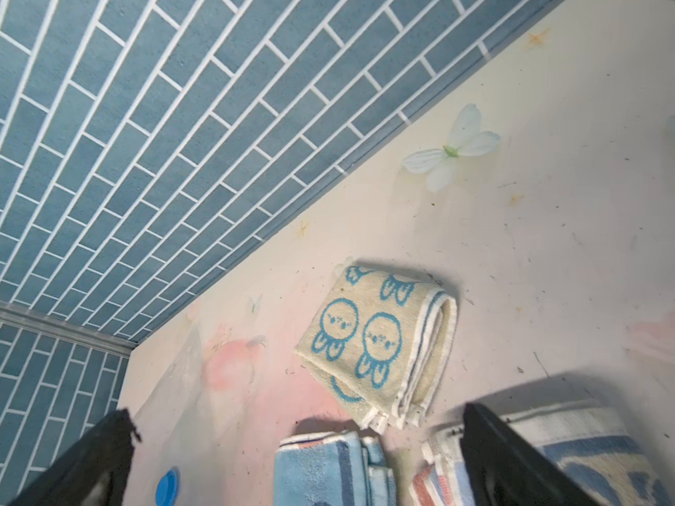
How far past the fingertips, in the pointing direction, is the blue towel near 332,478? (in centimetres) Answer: about 12.8 centimeters
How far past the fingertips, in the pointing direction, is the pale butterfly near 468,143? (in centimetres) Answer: about 34.3 centimeters
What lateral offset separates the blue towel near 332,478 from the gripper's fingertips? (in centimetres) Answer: right 4.0 centimeters
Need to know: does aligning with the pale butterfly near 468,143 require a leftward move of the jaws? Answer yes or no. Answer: no
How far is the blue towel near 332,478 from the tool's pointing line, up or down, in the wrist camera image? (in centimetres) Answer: down 25.6 centimeters
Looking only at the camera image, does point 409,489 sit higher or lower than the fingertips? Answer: lower
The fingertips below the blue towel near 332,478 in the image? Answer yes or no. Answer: no
